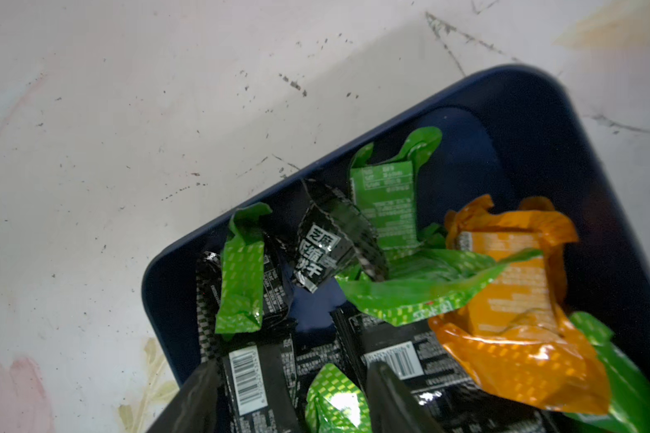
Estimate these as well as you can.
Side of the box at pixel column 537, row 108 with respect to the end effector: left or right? Right.
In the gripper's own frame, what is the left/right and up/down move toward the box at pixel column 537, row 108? Right 3.7 inches, up 3.0 inches.
